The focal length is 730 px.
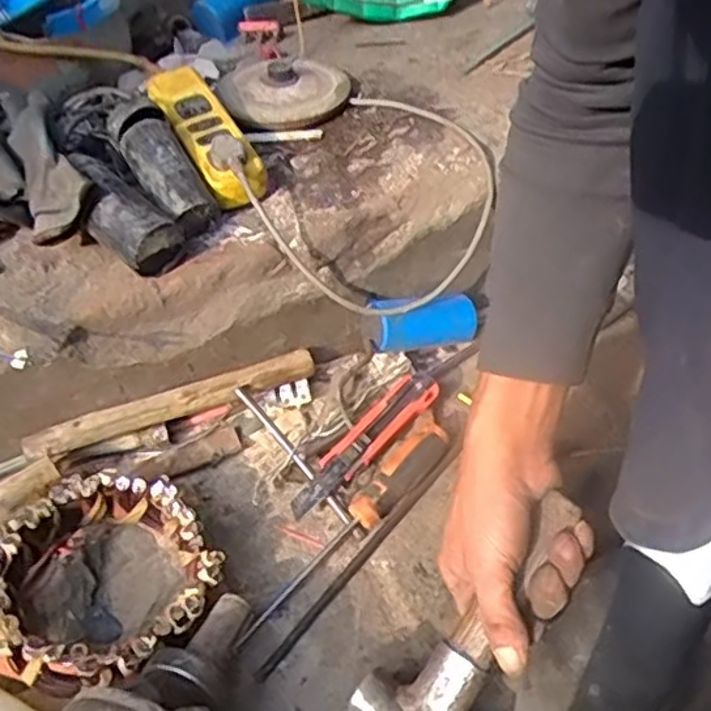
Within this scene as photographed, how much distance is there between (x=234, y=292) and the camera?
0.653 metres

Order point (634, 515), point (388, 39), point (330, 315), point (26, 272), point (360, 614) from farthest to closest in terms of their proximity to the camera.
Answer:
1. point (388, 39)
2. point (330, 315)
3. point (26, 272)
4. point (360, 614)
5. point (634, 515)

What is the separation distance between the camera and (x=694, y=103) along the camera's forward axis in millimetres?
264

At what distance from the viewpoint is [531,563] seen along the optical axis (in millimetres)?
456

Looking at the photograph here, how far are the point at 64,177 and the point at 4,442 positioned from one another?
0.237m

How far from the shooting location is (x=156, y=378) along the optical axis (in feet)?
2.163

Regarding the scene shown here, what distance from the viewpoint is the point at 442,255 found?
71.1 cm

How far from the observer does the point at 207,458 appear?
0.670 m

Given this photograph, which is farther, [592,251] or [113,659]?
[113,659]

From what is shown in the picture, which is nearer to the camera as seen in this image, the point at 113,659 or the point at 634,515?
the point at 634,515

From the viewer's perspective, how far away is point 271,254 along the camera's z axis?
667 millimetres

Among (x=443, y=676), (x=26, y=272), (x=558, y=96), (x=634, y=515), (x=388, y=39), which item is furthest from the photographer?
(x=388, y=39)

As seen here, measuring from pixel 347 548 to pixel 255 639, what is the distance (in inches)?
3.94

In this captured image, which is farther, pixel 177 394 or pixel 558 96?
pixel 177 394

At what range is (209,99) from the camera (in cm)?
72.2

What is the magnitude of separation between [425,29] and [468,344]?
43.3 cm

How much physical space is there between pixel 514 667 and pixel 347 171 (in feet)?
1.536

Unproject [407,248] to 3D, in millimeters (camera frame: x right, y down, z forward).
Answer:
(49, -101, 689)

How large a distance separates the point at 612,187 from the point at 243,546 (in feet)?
1.313

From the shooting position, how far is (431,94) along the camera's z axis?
79.0 centimetres

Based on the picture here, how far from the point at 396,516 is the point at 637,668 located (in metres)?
0.217

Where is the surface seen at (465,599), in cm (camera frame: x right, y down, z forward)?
(7.1, 15.7, 47.2)

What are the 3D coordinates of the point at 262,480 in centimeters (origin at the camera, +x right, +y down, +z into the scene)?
(-8.3, 11.1, 64.7)
